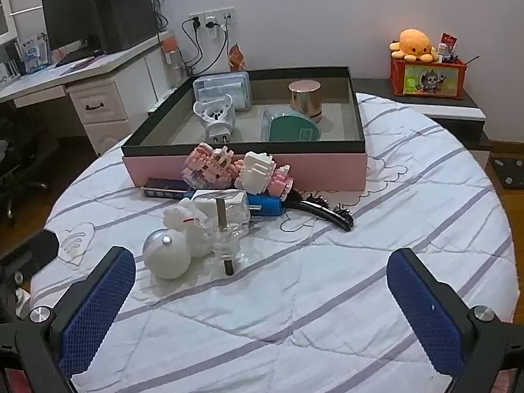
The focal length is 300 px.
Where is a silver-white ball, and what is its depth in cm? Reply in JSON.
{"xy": [167, 255], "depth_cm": 22.8}
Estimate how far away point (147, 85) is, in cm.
131.9
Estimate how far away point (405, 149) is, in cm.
34.9
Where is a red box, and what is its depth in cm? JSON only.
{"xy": [426, 74], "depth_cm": 108.0}
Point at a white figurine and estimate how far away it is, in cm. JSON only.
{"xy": [192, 226], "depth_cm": 24.4}
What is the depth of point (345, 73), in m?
0.46
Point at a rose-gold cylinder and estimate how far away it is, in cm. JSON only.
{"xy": [305, 98], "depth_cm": 40.5}
